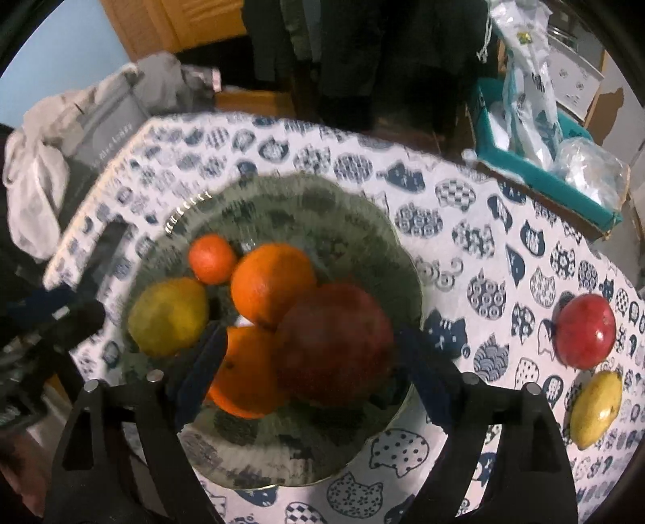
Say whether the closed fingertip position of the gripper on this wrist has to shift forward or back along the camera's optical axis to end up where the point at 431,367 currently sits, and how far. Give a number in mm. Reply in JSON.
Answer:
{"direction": "back", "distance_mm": 51}

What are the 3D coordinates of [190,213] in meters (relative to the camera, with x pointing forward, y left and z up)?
(0.243, 0.132, 0.052)

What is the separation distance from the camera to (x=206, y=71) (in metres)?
0.62

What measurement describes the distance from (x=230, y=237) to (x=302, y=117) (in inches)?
22.69

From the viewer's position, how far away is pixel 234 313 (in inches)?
8.26

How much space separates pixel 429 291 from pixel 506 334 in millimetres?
80

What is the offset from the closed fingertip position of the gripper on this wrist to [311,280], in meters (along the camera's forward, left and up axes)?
(0.043, 0.001, 0.023)

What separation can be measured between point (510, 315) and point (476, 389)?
0.454 ft

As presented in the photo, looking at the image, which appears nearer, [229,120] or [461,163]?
[229,120]

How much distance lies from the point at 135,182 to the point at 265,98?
493 millimetres

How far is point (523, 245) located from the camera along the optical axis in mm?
174

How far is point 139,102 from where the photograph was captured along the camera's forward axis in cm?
36.8

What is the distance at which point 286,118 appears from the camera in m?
0.66

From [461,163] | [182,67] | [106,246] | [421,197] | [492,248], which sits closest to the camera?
[492,248]

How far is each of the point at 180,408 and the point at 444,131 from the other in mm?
698

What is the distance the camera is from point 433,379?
0.242 ft

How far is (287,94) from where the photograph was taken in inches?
22.77

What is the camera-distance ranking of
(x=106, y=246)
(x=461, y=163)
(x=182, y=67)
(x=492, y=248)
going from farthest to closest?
1. (x=182, y=67)
2. (x=461, y=163)
3. (x=106, y=246)
4. (x=492, y=248)

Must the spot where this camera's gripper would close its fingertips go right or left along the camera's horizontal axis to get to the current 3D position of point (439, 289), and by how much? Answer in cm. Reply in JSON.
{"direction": "right", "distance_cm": 9.4}

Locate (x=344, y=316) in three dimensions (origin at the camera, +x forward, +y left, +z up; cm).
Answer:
(12.2, -1.7, -2.8)

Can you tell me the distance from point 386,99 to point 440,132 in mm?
164

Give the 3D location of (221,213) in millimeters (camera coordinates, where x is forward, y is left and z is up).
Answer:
(262, 100, 53)

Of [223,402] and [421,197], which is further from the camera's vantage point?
[421,197]

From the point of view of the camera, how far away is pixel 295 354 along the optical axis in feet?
0.40

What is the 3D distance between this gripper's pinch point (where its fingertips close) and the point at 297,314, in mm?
12

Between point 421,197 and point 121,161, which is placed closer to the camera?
point 421,197

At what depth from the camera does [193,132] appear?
32.0 centimetres
